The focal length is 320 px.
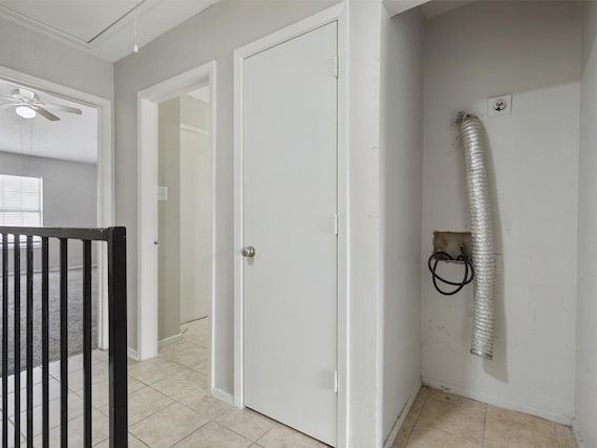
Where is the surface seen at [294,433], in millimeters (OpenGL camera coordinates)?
(-23, -1086, -1632)

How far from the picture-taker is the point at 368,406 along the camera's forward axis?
1418 millimetres

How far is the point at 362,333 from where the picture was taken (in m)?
1.44

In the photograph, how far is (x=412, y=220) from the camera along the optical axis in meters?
1.90

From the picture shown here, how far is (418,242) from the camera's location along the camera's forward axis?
201 centimetres

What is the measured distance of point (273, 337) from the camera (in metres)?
1.71

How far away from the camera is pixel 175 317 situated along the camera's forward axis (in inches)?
114

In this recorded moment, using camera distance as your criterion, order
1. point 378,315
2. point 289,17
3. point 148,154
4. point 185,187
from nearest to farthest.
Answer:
point 378,315 < point 289,17 < point 148,154 < point 185,187

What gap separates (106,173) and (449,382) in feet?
9.89

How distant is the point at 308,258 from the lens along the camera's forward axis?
5.24ft

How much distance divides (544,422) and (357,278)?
1.37 m

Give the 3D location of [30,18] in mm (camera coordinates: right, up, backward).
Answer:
(-1824, 1402, -2126)

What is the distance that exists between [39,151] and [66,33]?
499 centimetres

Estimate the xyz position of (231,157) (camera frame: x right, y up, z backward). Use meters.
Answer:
(-0.41, 0.40, -1.89)

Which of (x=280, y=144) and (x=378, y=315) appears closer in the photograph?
(x=378, y=315)

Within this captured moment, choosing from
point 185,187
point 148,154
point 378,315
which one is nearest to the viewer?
point 378,315

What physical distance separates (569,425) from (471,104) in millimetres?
1868

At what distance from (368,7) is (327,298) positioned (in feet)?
4.39

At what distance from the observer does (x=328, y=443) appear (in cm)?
153

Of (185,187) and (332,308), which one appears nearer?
(332,308)

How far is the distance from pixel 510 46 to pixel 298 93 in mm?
1304

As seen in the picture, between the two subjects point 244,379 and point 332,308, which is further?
point 244,379

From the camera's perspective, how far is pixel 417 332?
6.66 feet
